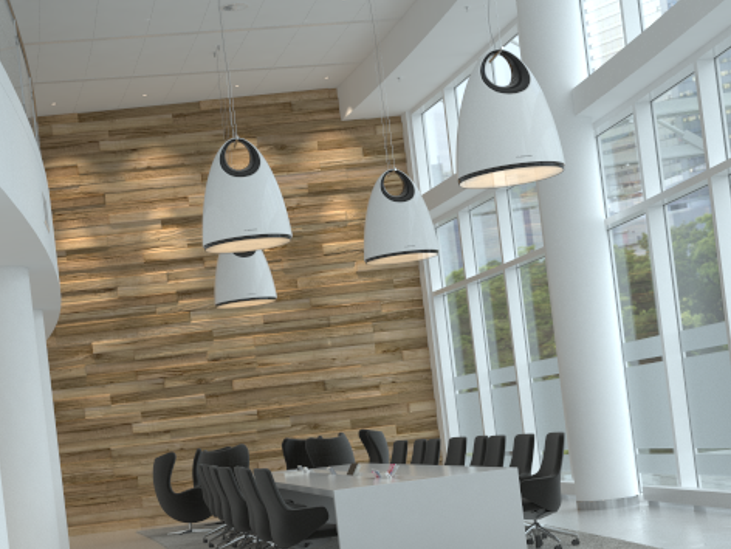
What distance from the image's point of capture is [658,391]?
599 inches

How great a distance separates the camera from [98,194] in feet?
72.0

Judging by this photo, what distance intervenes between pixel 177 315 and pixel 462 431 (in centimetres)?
492

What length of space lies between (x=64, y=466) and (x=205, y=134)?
579cm

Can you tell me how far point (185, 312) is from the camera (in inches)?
863

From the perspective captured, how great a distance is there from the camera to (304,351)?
22.2 meters

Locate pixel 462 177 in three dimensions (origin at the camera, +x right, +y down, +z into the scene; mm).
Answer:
(774, -773, 11370)

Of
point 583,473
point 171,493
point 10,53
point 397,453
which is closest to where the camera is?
point 10,53

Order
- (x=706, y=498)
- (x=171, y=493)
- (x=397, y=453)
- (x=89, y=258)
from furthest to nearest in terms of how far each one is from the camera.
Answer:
(x=89, y=258) > (x=171, y=493) > (x=397, y=453) > (x=706, y=498)

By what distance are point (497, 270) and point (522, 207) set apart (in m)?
1.09

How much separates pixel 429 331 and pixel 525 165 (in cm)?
1146

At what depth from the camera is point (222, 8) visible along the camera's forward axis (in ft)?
58.6

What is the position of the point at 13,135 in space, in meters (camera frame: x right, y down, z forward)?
(-2.65, -1.05, 10.32)

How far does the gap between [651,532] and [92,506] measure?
1162 cm

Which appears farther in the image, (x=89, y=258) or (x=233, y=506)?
(x=89, y=258)

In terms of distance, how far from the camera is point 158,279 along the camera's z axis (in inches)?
862

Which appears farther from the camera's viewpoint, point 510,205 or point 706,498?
point 510,205

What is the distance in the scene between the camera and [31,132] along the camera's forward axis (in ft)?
39.9

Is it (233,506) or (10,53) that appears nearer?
(10,53)

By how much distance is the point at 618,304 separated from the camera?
16144mm

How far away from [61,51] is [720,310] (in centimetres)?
973

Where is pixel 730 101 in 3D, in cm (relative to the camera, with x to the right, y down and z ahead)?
(330, -154, 1303)

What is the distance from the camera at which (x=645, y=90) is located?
1454cm
